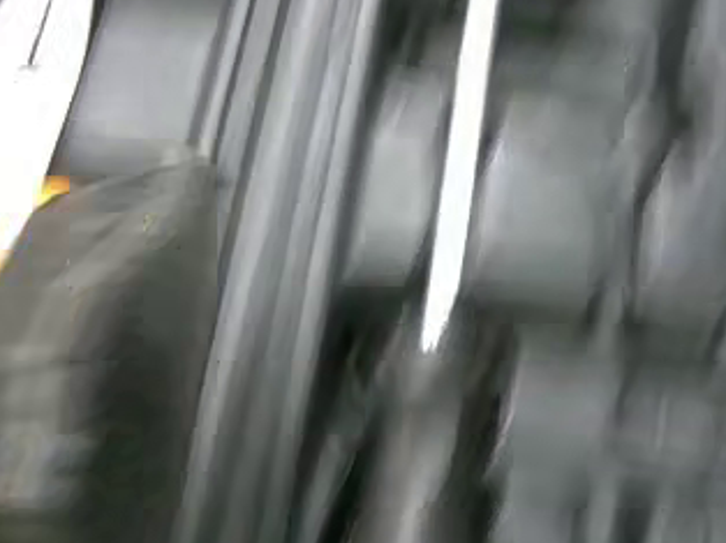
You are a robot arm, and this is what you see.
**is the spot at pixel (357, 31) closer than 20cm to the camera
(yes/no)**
yes

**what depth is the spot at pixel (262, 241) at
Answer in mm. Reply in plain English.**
The estimated depth of the spot at pixel (262, 241) from the camera is 144mm.

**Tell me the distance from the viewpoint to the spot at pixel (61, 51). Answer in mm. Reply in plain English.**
In this image, the depth of the spot at pixel (61, 51) is roughly 158mm.

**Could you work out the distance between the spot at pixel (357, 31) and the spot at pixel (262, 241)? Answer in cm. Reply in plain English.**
Measured in 3D, the distance from the spot at pixel (357, 31) to the spot at pixel (262, 241) is 4.1cm.

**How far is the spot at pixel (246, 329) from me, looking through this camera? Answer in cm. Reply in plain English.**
In this image, the depth of the spot at pixel (246, 329) is roughly 13.9cm.

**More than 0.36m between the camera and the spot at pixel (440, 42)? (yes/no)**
no

